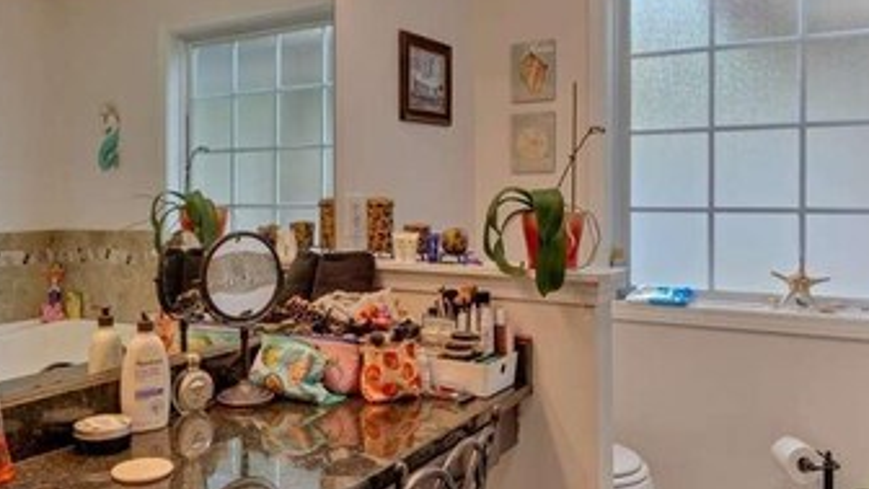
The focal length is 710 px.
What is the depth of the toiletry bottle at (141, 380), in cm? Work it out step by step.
Edge pixels: (145, 313), (145, 433)
Actual size ≈ 24.5 cm
Size in the image = 433 - 313 = 120 px
Distance from the camera = focal length * actual size / size in the image = 710 * 24.5 / 120 = 145.0 cm
